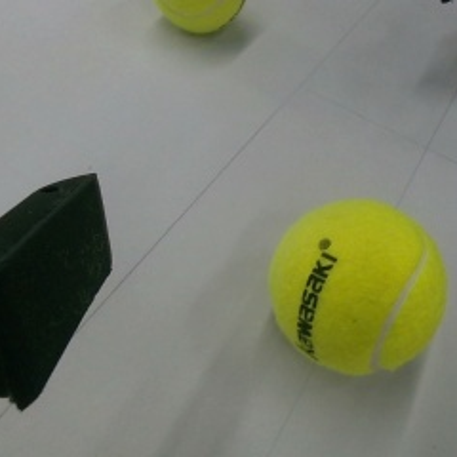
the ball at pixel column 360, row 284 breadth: 0.06 meters.
